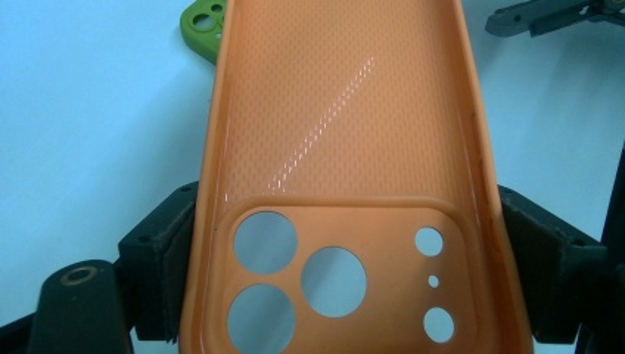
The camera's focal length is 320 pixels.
How much larger is the depth of the spot at column 546, row 202 than that of the spot at column 323, row 189? No need to be exact. Use a full sentence.
=> The depth gap between the spot at column 323, row 189 and the farther spot at column 546, row 202 is 0.11 m.
Depth of the spot at column 503, row 106 from the viewer? No need to be exact. Use a full sentence.
=> From the viewpoint of this photo, the spot at column 503, row 106 is 0.22 m away.
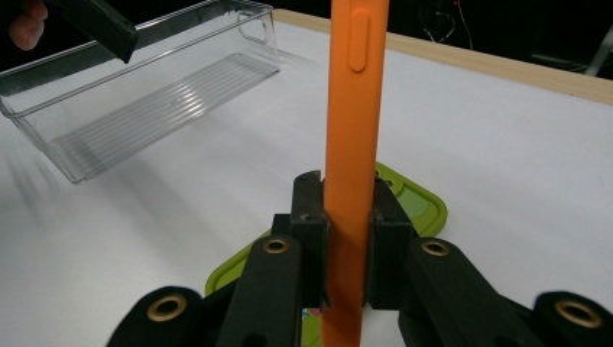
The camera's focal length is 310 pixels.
How much larger is the depth of the spot at column 214, row 18 than that of the spot at column 509, row 184? No need to be exact. Use a full sentence.
=> The depth gap between the spot at column 509, row 184 and the farther spot at column 214, row 18 is 0.16 m.
Depth of the spot at column 401, row 260 from the viewer? No need to be exact. Use a full sentence.
=> From the viewpoint of this photo, the spot at column 401, row 260 is 0.07 m away.
